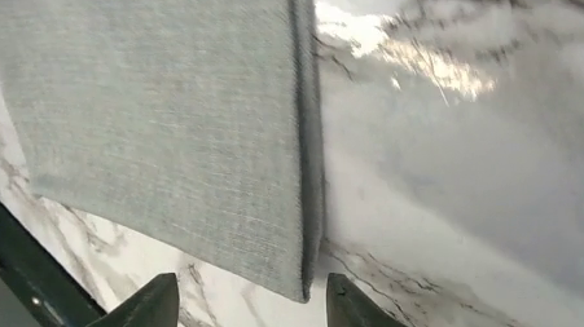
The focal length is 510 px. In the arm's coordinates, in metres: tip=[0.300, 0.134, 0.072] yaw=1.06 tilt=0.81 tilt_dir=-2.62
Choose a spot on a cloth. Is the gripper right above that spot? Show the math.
Cloth: pixel (148, 31)
Spot straight below the gripper: (363, 213)
Offset right in the picture: about -0.117 m
Offset up in the picture: about 0.055 m
Picture right, in the arm's axes = (cos(yaw), sin(yaw)) = (cos(1.06), sin(1.06)) = (0.489, 0.872)
Picture up, in the arm's axes = (-sin(yaw), cos(yaw)) = (-0.872, 0.489)
Move = offset right * picture right + offset up * picture up = -0.117 * (0.489, 0.872) + 0.055 * (-0.872, 0.489) = (-0.105, -0.075) m
Target = tip + move = (0.300, 0.134) + (-0.105, -0.075) = (0.195, 0.059) m
Length of the move = sqrt((-0.105)^2 + (-0.075)^2) = 0.129 m
Lined up (within 0.02 m)? 0.129 >= 0.02, so no
